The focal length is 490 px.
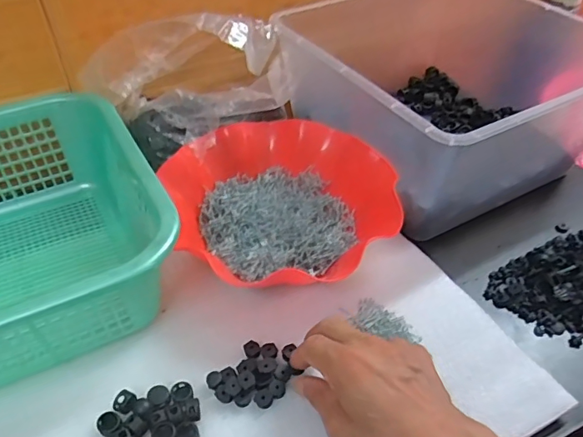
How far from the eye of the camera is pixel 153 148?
0.533 meters

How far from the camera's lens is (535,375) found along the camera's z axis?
37.7cm

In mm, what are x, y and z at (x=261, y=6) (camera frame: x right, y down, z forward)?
(-35, -235, 592)

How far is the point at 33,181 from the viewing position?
544mm

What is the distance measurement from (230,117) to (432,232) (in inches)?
9.49

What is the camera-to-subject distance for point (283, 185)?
0.530 m

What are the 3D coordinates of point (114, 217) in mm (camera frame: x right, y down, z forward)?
(-186, 1, 515)

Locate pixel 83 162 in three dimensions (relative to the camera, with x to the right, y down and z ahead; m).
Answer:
(-0.229, -0.059, 0.550)

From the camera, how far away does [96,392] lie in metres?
0.374

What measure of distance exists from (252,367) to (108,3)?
0.394m

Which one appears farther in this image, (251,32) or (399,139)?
(251,32)

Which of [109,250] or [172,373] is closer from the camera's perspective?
[172,373]

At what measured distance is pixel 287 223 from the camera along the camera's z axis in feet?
1.585

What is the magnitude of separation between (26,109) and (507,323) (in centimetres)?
51.4

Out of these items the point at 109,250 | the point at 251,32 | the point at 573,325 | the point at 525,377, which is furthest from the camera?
the point at 251,32

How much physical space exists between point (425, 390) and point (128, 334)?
242 mm

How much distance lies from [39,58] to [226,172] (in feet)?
0.697

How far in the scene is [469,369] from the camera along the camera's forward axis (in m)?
0.389

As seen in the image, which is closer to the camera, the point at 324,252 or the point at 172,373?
the point at 172,373

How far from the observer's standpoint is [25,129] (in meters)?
0.523

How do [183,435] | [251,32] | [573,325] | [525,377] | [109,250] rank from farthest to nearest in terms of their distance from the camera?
[251,32]
[109,250]
[573,325]
[525,377]
[183,435]

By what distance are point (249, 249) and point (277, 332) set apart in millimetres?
89
